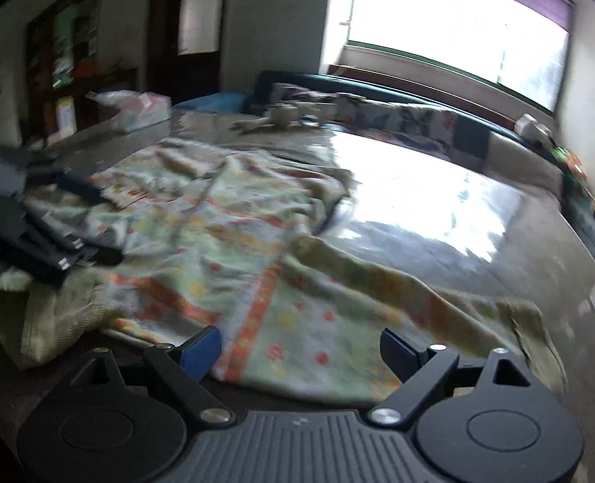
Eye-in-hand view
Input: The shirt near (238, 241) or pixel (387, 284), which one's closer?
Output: Pixel (387, 284)
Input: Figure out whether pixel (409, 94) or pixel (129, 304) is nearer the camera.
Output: Pixel (129, 304)
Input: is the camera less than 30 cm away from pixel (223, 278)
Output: Yes
